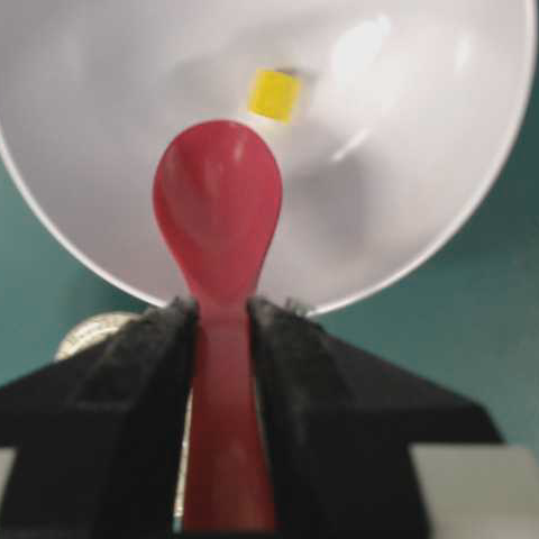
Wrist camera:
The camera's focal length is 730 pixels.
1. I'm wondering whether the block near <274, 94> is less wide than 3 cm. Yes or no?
Yes.
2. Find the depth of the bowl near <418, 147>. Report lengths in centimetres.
22.0 cm.
